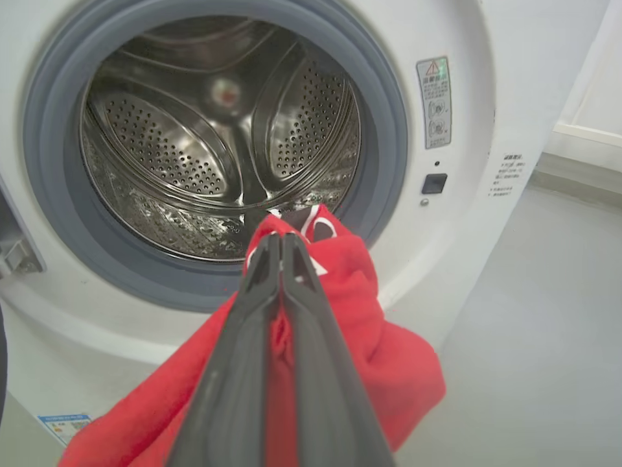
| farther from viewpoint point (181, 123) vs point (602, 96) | point (602, 96) |
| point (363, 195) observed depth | 14.1 inches |
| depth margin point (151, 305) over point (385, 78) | 4.0 inches |
